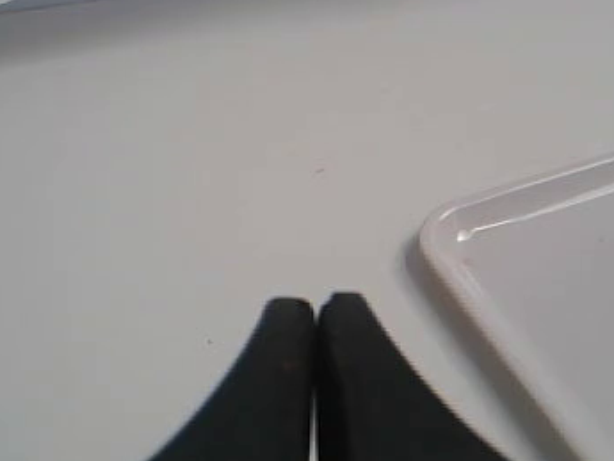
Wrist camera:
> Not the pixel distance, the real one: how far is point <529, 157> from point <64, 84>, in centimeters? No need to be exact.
30
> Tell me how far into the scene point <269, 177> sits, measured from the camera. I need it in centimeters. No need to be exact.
46
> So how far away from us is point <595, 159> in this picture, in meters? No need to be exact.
0.44
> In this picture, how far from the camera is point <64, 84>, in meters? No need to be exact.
0.56
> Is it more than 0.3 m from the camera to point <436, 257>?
yes
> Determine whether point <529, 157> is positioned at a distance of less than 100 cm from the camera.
yes
